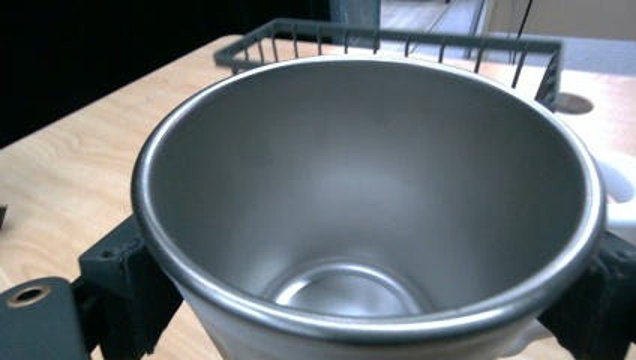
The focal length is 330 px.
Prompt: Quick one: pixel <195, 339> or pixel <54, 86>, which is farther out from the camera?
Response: Pixel <54, 86>

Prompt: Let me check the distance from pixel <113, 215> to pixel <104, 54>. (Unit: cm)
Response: About 94.4 cm

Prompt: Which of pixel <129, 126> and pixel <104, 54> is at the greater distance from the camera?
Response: Pixel <104, 54>

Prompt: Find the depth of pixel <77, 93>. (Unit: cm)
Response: About 94.0 cm

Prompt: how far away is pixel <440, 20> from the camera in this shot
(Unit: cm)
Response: About 253.9 cm

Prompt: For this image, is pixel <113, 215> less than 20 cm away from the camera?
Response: No

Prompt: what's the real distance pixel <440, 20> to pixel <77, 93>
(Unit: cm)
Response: About 251.2 cm

